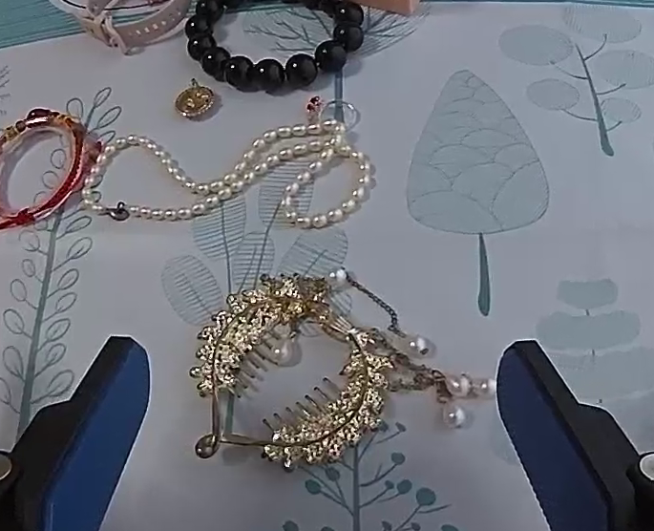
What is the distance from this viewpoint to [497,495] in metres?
0.220

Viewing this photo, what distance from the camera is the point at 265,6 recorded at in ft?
1.125

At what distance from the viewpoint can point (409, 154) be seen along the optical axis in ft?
0.937

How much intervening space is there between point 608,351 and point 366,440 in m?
0.112

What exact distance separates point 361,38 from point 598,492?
0.933 ft

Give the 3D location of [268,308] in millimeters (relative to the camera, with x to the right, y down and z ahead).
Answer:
(-26, 20, 264)

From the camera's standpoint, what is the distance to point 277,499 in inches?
9.09

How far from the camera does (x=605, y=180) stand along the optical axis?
0.875ft

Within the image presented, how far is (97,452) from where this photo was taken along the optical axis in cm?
9.2

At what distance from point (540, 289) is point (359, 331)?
0.083m

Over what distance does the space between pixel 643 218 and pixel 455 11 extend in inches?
6.36

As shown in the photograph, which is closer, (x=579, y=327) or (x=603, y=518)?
(x=603, y=518)

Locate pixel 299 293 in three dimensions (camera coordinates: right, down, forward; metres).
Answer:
(-0.012, 0.013, 0.264)

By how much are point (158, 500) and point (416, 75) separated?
0.813 ft

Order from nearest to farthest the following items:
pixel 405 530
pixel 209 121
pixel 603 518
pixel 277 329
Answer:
1. pixel 603 518
2. pixel 405 530
3. pixel 277 329
4. pixel 209 121

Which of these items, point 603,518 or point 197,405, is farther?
point 197,405

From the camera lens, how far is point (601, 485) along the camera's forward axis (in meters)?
0.079

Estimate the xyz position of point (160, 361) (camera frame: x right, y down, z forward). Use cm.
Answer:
(-7.6, 4.5, 26.1)

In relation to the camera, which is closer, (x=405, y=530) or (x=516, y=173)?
(x=405, y=530)

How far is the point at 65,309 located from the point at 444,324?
0.603 feet

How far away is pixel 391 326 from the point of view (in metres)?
0.254

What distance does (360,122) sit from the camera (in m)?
0.296

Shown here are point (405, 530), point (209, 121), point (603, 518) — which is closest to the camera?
point (603, 518)
